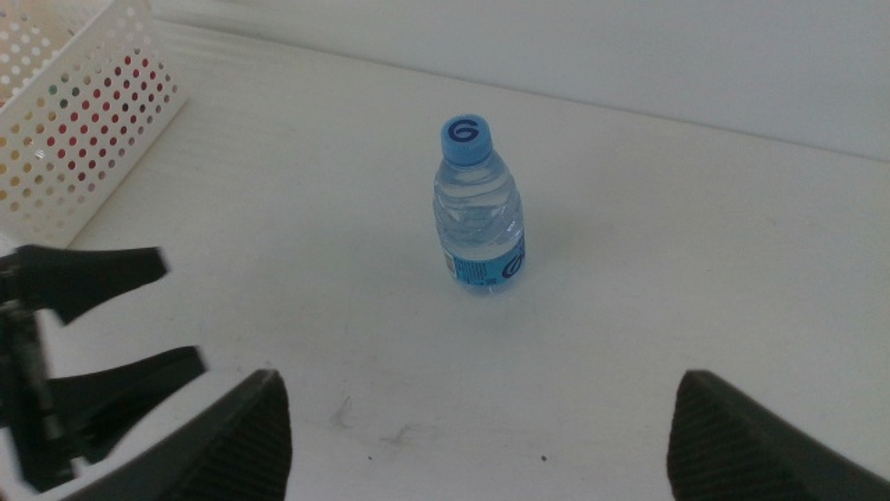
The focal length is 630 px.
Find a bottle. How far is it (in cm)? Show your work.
Location: (480, 209)
Edge pixels: (434, 207), (520, 195)
Size in the image = √((520 − 434)² + (207 − 195)²) = 87 px
Real size ≈ 5.9 cm
Distance from the camera = focal length × real size ÷ size in the image = 630 × 5.9 ÷ 87 = 42.7 cm
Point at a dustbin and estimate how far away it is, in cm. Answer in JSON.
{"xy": [77, 103], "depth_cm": 54.2}
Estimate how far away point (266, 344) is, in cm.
50.4
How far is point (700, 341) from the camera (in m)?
0.47
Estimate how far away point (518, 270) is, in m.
0.50
